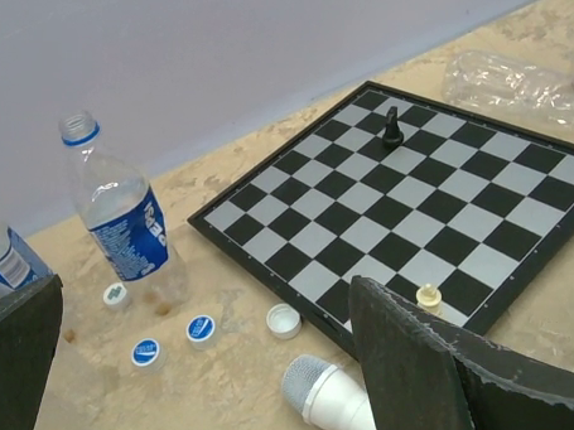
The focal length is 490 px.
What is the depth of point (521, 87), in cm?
53.0
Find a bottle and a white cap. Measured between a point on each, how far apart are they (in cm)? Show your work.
Bottle: at (117, 208), depth ~ 42.2 cm
White cap: at (283, 320), depth ~ 45.2 cm
Offset across the image ~ 17.8 cm
Depth offset = 45.2 - 42.2 = 3.0 cm
Total distance = sqrt(offset across the image**2 + depth offset**2) = sqrt(17.8**2 + 3.0**2) = 18.1 cm
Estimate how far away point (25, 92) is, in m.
0.597
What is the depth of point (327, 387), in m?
0.360
